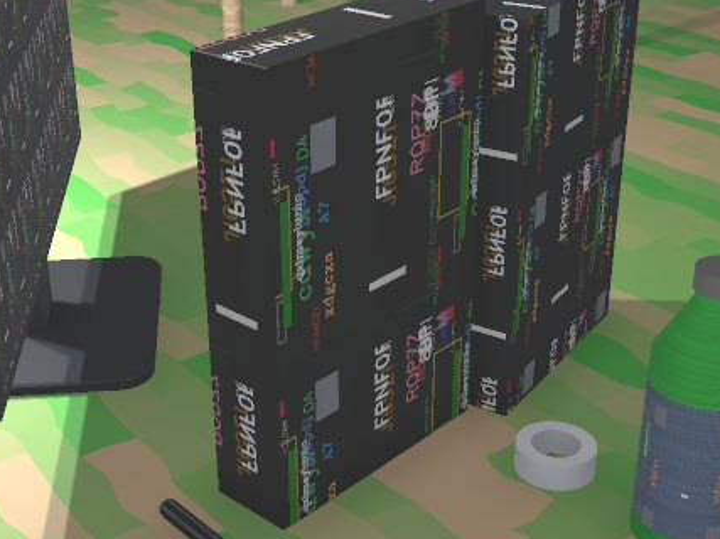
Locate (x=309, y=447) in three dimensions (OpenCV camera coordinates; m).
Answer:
(-0.031, 0.109, 0.733)

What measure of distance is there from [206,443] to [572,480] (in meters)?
0.246

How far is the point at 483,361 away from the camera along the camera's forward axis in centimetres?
85.0

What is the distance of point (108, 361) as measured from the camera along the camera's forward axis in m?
0.906

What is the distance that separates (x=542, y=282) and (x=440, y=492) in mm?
172

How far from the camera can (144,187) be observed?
1249 mm

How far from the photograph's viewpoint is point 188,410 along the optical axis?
863mm

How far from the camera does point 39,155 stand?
90.7 centimetres

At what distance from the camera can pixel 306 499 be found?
29.39 inches

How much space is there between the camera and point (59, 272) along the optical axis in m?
1.046

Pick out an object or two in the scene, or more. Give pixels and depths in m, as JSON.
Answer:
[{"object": "box", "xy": [338, 240], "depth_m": 0.695}, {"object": "bottle", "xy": [702, 420], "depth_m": 0.676}]

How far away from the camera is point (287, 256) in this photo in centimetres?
66.5

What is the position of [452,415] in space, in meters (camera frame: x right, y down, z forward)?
(0.065, 0.103, 0.851)
